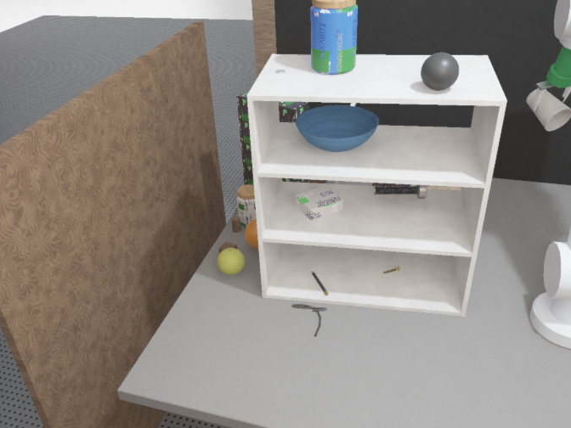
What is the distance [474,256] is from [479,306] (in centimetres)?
16.6

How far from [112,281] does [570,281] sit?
3.203 feet

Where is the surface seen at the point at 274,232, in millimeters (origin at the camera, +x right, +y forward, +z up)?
(-24, 1143, -38)

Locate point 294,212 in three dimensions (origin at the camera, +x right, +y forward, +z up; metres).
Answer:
(0.019, 1.202, 0.003)

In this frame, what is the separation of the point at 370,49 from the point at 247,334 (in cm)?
96.4

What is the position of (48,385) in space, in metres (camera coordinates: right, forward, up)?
(-0.491, 1.123, -0.355)

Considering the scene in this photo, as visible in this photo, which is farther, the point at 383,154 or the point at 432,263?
the point at 432,263

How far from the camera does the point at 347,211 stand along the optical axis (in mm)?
1201

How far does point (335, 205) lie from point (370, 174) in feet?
0.59

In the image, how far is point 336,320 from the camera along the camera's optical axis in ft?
3.77

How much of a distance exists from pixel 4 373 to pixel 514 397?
1.64 m

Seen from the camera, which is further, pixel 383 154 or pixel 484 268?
pixel 484 268

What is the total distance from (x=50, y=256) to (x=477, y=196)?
0.83 m

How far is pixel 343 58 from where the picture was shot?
101.1cm

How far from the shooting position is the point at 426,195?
1242 millimetres

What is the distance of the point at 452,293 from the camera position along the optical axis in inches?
47.07

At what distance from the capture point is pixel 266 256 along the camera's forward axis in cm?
118.3

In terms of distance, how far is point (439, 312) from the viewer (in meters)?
1.15

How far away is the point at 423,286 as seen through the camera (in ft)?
3.99

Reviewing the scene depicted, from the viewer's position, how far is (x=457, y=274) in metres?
1.22
